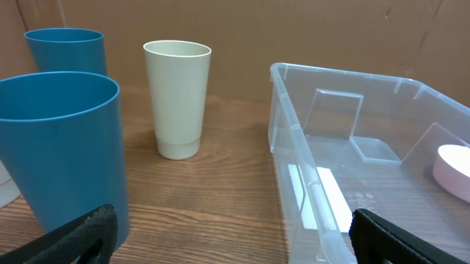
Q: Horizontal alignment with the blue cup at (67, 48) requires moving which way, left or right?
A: left
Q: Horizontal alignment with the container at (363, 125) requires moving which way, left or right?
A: right
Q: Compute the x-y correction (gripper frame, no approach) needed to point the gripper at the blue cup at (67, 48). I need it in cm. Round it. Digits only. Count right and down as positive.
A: (-21, -4)
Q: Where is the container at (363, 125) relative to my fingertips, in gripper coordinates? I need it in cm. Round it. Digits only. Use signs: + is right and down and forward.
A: (24, 11, 34)
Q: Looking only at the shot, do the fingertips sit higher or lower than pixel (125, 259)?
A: higher
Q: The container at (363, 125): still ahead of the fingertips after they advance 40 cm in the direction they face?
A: no
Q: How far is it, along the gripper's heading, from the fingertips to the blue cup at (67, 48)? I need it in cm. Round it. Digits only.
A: 23
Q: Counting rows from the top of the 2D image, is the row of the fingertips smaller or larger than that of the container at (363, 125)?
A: larger
